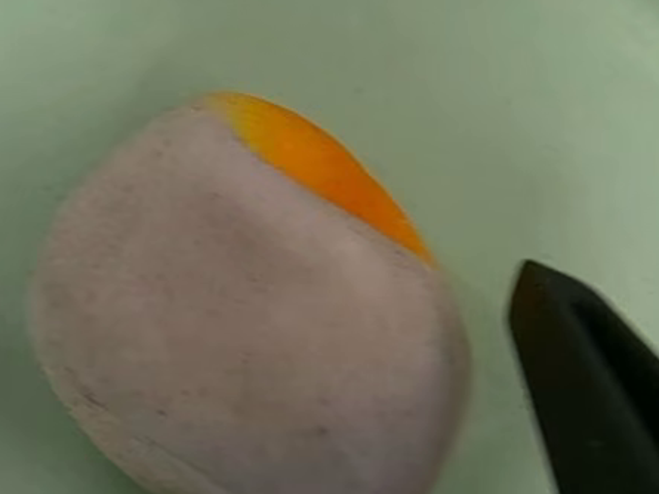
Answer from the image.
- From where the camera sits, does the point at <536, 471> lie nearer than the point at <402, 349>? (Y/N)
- N.
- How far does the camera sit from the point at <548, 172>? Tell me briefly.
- Around 161 millimetres.
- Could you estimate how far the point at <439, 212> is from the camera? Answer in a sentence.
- I'd estimate 158 millimetres.
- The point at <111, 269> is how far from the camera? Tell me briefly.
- Close to 113 millimetres.
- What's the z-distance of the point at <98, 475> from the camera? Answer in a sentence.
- I'd estimate 148 millimetres.
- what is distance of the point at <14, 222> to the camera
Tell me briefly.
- Around 148 millimetres.
